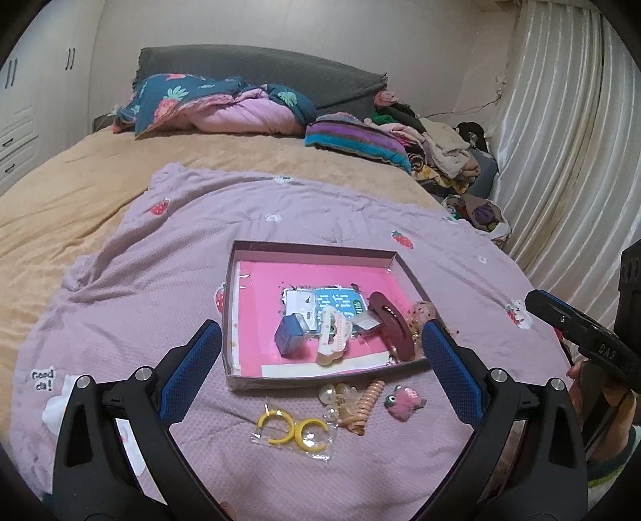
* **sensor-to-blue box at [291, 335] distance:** 25.5 cm
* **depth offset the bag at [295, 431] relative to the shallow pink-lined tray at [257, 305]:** -12.8 cm
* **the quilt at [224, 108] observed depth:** 100.5 cm
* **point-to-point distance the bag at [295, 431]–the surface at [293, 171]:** 76.0 cm
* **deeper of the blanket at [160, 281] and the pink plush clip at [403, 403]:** The blanket
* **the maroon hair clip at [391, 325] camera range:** 31.2 cm
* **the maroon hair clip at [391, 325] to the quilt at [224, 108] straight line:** 121.7 cm
